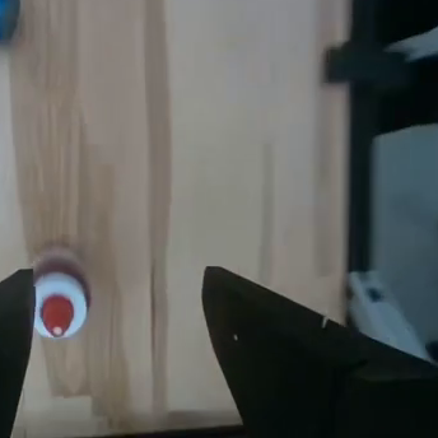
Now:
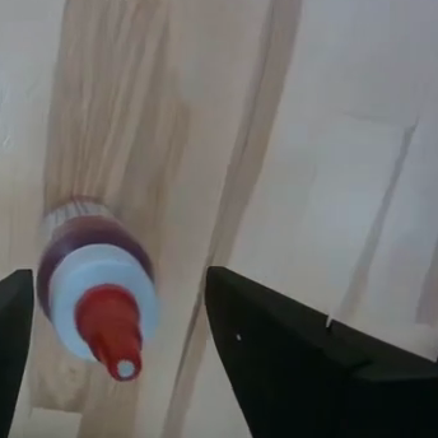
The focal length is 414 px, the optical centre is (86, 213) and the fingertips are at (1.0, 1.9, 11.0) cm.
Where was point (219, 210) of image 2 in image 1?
[150, 232]
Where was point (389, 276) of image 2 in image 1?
[288, 246]
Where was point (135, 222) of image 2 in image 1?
[94, 253]
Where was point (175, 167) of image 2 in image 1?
[111, 208]
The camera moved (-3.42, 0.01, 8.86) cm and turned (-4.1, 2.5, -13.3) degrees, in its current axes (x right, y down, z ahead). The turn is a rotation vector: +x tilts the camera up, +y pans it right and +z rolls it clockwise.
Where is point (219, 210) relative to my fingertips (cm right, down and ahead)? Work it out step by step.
Same point in image 1: (150, 232)
Lens distortion: small
With the camera's turn undone = (150, 232) rotated by (4.1, -2.5, 13.3) degrees = (129, 215)
Shift in x = 129 - 219 = -90 px
Pixels from centre = 129 - 86 = 43 px
Depth = (focal length * move right - pixels from centre * move ahead) / shift = (414 * (-3.42) - 43 * 8.86) / (-90) = (-1415.88 - 380.98) / (-90) = -1796.86 / (-90) = 20.0 cm
Right of the camera = (x - centre x) * depth / focal length = (219 - 86) * 20.0 / 414 = 6.4 cm
Down from the camera = (y - centre y) * depth / focal length = (210 - 213) * 20.0 / 414 = -0.1 cm
Offset = (right, down, depth) - fingertips = (6.4, -0.1, 20.0) - (1.0, 1.9, 11.0) = (5.4, -2.0, 9.0) cm
Between the fingers? no
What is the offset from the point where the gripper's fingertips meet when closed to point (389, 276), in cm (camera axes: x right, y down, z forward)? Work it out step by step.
Same point in image 1: (288, 246)
Lens distortion: small
With the camera's turn undone = (288, 246) rotated by (4.1, -2.5, 13.3) degrees = (256, 258)
Shift in x = 256 - 389 = -133 px
Pixels from centre = 256 - 86 = 170 px
Depth = (focal length * move right - pixels from centre * move ahead) / shift = (414 * (-3.42) - 170 * 8.86) / (-133) = (-1415.88 - 1506.2) / (-133) = -2922.08 / (-133) = 22.0 cm
Right of the camera ≈ 16.3 cm
Down from the camera ≈ 3.4 cm
Offset = (right, down, depth) - fingertips = (16.3, 3.4, 22.0) - (1.0, 1.9, 11.0) = (15.3, 1.5, 11.0) cm
Between the fingers? no
